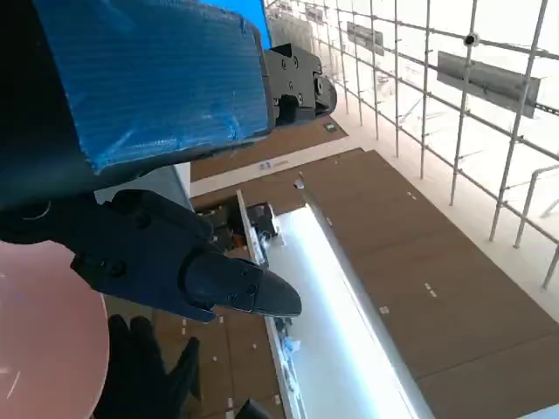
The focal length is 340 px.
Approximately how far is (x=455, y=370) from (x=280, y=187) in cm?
235.3

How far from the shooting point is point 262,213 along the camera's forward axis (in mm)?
3130

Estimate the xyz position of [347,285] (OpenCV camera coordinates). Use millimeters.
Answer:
(506, 546, 2520)

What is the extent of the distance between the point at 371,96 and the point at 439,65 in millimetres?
1276

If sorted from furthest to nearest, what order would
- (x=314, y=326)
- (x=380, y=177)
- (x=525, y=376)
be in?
(x=380, y=177) → (x=314, y=326) → (x=525, y=376)

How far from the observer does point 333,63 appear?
504.0cm

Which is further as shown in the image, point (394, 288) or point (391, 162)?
point (391, 162)

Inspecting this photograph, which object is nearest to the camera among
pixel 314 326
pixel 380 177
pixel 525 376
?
pixel 525 376

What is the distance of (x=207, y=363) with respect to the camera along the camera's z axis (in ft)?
7.284

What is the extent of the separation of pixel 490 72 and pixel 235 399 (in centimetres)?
303.6

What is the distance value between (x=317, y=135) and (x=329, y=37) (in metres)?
1.548

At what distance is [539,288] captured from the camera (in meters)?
2.323

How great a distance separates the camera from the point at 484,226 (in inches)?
112.66

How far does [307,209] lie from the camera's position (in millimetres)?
3422

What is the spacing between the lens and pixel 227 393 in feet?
6.740

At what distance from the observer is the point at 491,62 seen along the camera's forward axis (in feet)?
8.894

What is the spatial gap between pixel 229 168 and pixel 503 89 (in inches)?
113.45

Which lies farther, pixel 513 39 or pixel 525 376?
pixel 513 39

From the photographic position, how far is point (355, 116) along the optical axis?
4.898 metres

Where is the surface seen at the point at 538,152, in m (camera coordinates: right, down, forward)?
(1.948, -0.445, 2.539)

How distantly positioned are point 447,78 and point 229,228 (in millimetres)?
2438

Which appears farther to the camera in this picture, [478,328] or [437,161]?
[437,161]

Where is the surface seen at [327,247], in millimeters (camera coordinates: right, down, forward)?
(432, 312, 2991)
